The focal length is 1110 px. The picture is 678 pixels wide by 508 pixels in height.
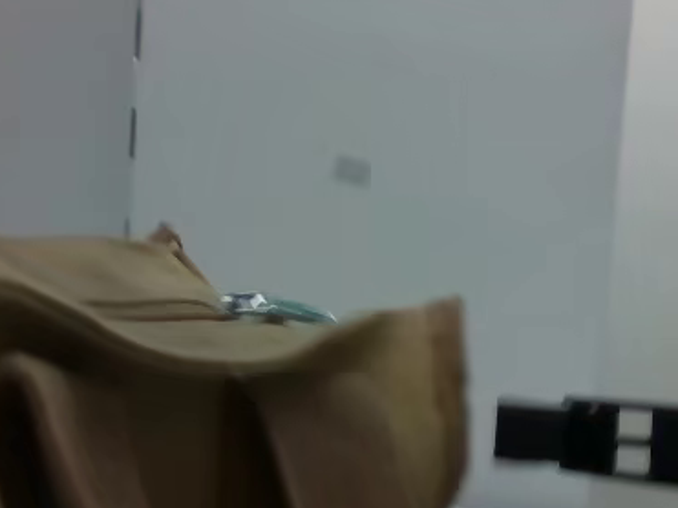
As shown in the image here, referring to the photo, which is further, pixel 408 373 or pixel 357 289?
pixel 357 289

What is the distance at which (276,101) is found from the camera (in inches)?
36.23

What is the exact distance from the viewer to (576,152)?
2.812 feet

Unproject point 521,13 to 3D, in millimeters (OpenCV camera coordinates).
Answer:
(136, -181, 865)

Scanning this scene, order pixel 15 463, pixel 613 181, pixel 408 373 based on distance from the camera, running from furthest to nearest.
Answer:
pixel 613 181, pixel 408 373, pixel 15 463

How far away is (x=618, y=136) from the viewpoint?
2.799ft

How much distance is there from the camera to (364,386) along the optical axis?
30.4cm

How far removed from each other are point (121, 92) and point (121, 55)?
0.098 feet

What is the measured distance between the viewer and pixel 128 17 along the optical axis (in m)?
0.932

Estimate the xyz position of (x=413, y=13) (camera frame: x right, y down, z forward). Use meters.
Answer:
(0.058, -0.187, 0.886)

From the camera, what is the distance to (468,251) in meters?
0.879

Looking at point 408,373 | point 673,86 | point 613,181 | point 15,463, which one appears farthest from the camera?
point 673,86

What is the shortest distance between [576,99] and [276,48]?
24.1cm

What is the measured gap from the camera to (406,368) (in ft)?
1.074

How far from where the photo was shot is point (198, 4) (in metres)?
0.934

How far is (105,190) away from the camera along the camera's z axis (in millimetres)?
921

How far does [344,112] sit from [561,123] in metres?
0.169

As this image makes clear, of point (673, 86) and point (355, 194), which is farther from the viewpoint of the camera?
point (673, 86)

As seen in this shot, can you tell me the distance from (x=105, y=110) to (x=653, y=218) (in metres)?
1.239

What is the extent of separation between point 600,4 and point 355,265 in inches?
10.51

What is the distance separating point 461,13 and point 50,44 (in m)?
0.314

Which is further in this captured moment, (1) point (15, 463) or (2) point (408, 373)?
(2) point (408, 373)

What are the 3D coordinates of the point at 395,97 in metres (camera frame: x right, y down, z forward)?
(0.044, -0.124, 0.893)
